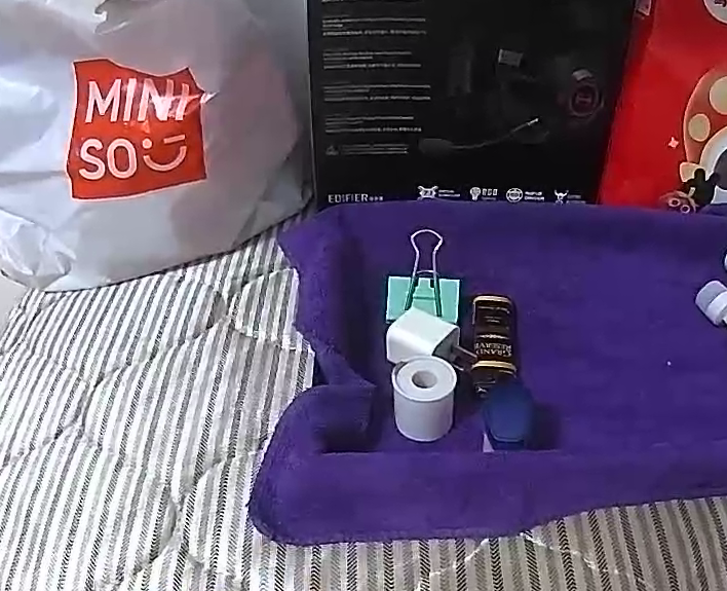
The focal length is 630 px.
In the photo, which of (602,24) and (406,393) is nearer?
(406,393)

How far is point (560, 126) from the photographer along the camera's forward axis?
418 mm

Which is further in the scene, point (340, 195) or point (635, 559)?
point (340, 195)

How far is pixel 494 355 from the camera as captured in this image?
32.6 cm

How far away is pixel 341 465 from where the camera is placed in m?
0.25

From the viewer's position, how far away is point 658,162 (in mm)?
406

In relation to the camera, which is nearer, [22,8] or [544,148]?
[22,8]

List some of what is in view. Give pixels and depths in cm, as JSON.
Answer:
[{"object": "black lighter", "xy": [493, 338], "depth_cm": 33.6}, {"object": "white tape roll", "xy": [424, 400], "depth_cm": 28.0}, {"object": "green binder clip", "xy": [426, 290], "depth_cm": 36.2}, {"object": "purple towel", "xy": [619, 346], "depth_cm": 34.2}, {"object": "black headset box", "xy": [465, 59], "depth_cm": 39.2}, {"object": "white Miniso bag", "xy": [116, 100], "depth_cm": 33.7}]

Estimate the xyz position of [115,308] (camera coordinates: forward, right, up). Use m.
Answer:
(0.407, -0.168, -0.002)

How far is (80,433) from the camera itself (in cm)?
32.6

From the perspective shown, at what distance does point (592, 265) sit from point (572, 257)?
1.5cm

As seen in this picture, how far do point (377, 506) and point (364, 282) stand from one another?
160 millimetres

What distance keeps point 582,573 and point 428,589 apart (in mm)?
68

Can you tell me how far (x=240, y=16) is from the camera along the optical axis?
34.4cm

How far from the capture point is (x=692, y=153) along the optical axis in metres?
0.40

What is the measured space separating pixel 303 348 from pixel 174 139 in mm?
144

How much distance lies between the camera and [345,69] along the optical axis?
40.0 cm

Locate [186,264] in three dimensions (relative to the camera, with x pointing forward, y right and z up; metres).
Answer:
(0.442, -0.127, 0.026)
